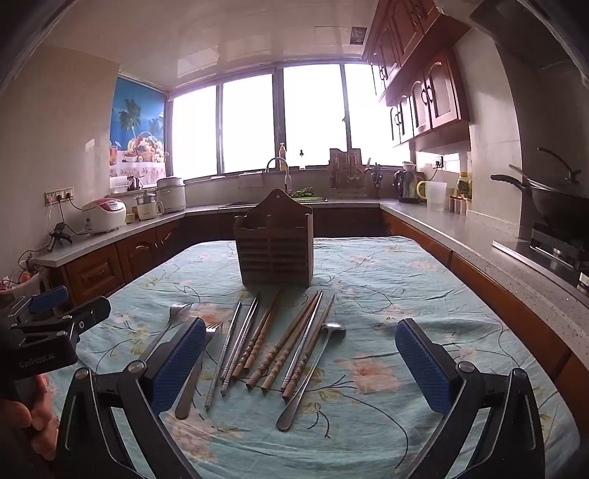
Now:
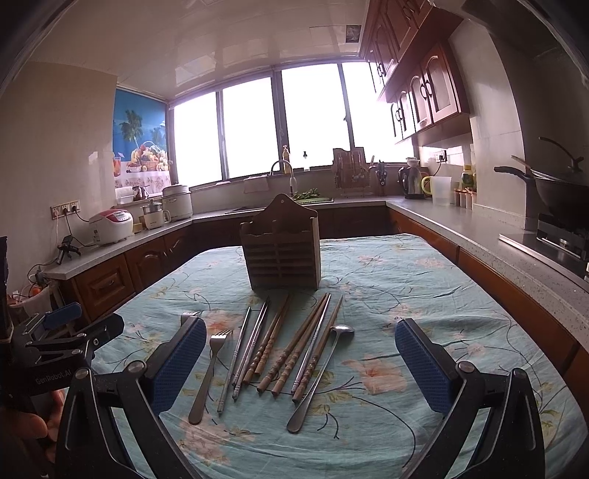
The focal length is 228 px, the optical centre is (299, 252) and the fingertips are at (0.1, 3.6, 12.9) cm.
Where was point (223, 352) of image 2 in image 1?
[212, 345]
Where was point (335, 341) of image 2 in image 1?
[327, 339]
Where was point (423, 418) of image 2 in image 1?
[415, 419]
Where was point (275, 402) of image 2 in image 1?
[265, 398]
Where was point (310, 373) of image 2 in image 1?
[301, 370]
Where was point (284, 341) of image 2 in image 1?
[274, 336]
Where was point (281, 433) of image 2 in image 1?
[270, 431]
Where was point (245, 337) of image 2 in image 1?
[235, 331]
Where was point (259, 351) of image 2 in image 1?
[249, 346]
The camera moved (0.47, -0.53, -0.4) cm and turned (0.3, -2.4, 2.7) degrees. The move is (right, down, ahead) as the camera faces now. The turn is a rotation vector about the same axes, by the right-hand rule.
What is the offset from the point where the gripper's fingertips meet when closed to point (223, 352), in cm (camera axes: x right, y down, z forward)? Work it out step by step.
In image 1: (212, 345)
Lens distortion: too large to triangulate
Estimated depth ≈ 28.0 cm
Right of the camera ≈ -10.5 cm
Down from the camera ≈ 13.7 cm
From the fingertips = (right, down, depth) - fingertips = (-10.5, 13.7, 28.0) - (0.1, 3.6, 12.9) = (-10.6, 10.1, 15.1) cm
Is that point where the fingertips would close? no
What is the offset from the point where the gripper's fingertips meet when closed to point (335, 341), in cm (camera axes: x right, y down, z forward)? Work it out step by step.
In image 1: (327, 339)
Lens distortion: small
With the camera's turn undone = (327, 339) rotated by (-0.3, 2.4, -2.7) degrees = (341, 339)
Parallax in x = 341 - 335 = 6 px, too small to triangulate
Estimated depth ≈ 27.9 cm
Right of the camera ≈ 4.8 cm
Down from the camera ≈ 11.7 cm
From the fingertips = (right, down, depth) - fingertips = (4.8, 11.7, 27.9) - (0.1, 3.6, 12.9) = (4.7, 8.1, 15.0) cm
Is that point where the fingertips would close? no
